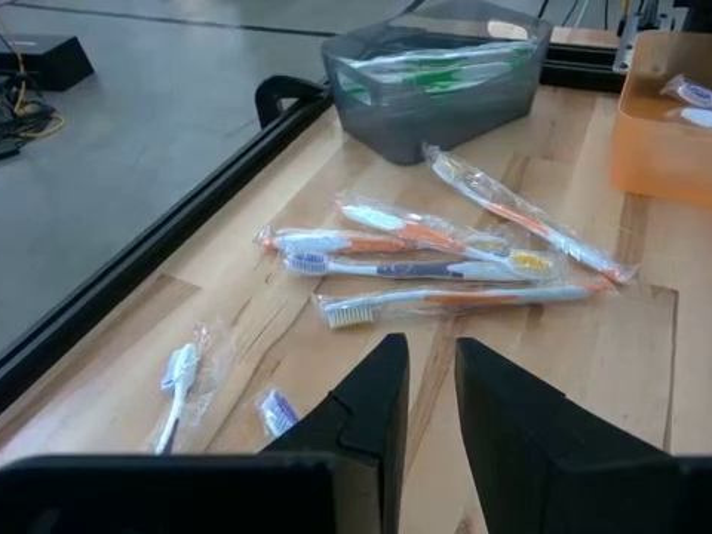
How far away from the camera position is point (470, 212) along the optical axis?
1.255ft

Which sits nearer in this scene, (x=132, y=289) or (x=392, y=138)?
(x=132, y=289)

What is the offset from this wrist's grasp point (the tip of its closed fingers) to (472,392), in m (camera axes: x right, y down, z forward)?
(0.004, 0.003, -0.021)

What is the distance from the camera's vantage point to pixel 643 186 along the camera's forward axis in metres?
0.37

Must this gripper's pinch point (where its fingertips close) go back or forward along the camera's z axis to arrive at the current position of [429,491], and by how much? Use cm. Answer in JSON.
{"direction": "forward", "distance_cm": 12.7}

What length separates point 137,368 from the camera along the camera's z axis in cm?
31.4

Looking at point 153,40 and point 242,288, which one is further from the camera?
point 153,40

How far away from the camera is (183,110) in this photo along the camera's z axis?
8.412 feet

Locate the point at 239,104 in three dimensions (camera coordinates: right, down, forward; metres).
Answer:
(-0.603, -0.848, 2.554)

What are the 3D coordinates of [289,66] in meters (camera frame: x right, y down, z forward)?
(-0.379, -1.172, 2.833)

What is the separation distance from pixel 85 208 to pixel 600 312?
2.16 metres

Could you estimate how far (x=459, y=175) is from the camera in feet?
1.32

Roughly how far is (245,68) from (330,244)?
283.7 cm

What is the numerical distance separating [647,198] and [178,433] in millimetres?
379

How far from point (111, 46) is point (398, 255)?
3744 mm

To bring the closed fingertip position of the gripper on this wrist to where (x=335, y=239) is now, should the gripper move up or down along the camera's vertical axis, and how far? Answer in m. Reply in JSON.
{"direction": "up", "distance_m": 0.041}

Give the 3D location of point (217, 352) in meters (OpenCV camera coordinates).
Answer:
(-0.089, 0.055, 0.316)

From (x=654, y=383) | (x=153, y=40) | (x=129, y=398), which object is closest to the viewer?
(x=654, y=383)

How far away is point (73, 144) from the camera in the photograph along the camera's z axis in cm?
243.5

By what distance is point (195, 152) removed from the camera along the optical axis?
7.388 feet

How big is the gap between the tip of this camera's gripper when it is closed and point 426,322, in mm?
205

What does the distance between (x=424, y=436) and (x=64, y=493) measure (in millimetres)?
238

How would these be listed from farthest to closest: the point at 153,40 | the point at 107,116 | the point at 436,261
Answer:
the point at 153,40, the point at 107,116, the point at 436,261

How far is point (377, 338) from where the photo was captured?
0.31 metres

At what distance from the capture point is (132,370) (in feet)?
1.03

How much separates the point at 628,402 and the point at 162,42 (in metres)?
3.77

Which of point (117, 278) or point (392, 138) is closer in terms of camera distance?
point (117, 278)
